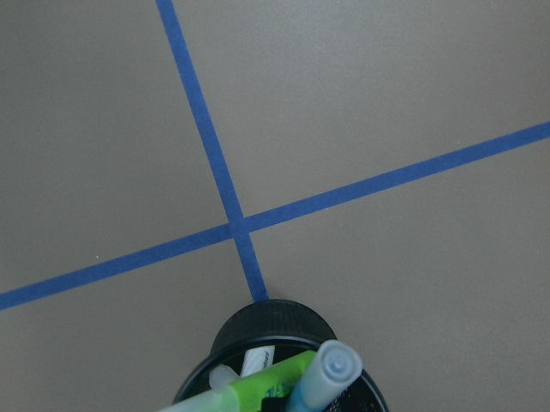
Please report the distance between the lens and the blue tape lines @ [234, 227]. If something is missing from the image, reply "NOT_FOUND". 9.8 inches
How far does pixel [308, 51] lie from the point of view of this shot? 10.1 inches
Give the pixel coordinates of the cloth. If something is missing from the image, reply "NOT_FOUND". NOT_FOUND
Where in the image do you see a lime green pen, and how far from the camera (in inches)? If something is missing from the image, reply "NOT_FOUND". [259, 383], 5.0 inches
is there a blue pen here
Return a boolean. True
